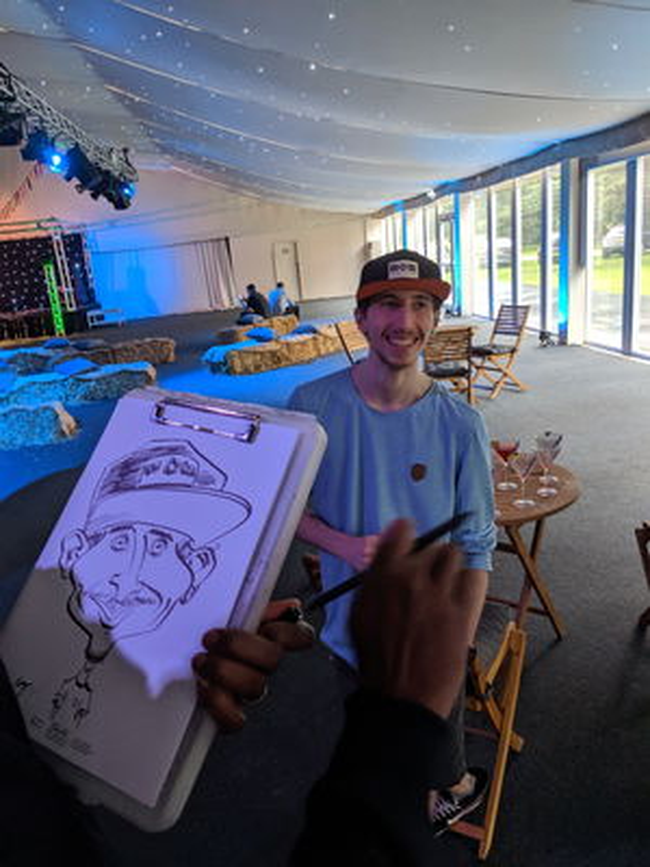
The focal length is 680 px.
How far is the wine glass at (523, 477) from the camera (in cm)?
253.1
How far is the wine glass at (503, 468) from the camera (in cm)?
270.7
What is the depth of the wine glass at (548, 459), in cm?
275.7
